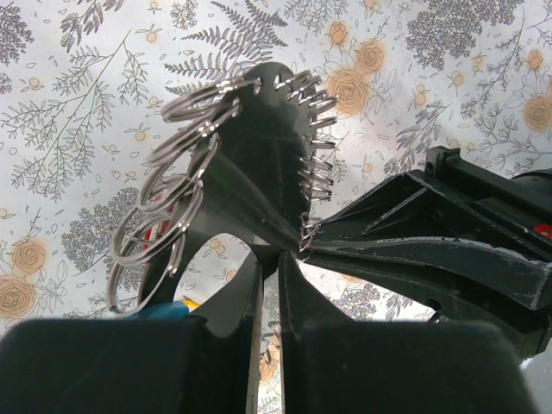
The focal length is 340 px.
* **foreground pick, the spot at (537, 114) vs the spot at (128, 172):** spot at (128, 172)
* **the spot at (216, 45) vs the spot at (426, 260) depth delta (cm):** 14.2
* **camera range to the spot at (326, 140) (cm):** 32.8
* **the spot at (320, 228)/the spot at (31, 218) farther from lens:** spot at (31, 218)
* **range the spot at (31, 218) to the spot at (426, 260) (cm):** 32.0
